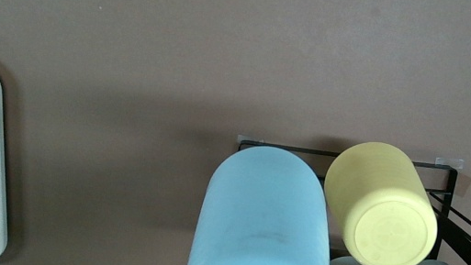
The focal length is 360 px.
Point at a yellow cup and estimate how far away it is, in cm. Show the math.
Pixel: (377, 201)
Edge pixels: (340, 225), (423, 189)
Span in the image = √((423 − 340)² + (225 − 189)²) = 90 px
Actual span ≈ 5.8 cm
Depth = focal length × actual span ÷ span in the image = 360 × 5.8 ÷ 90 = 23.2 cm
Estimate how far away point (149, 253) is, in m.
0.387
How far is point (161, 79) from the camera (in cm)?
34.6
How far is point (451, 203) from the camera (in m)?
0.389
